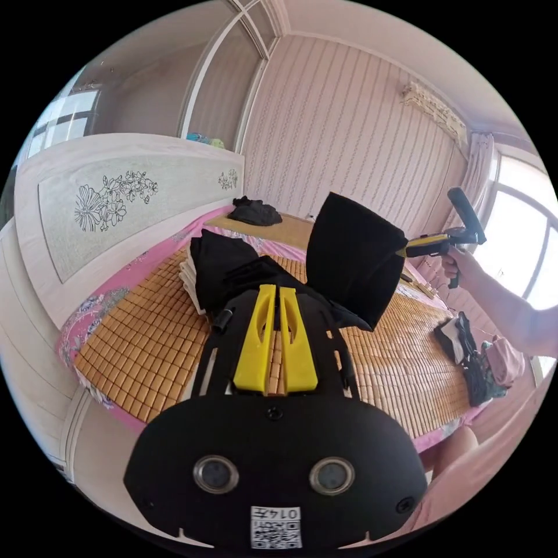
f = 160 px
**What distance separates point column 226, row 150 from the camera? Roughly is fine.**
That's 110 centimetres.

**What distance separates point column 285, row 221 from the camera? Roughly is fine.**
That's 161 centimetres.

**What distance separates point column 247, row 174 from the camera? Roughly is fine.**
That's 168 centimetres.

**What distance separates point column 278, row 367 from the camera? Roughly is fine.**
That's 42 centimetres.

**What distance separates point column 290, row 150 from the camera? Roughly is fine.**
That's 148 centimetres.

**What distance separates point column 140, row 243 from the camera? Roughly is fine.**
That's 60 centimetres.

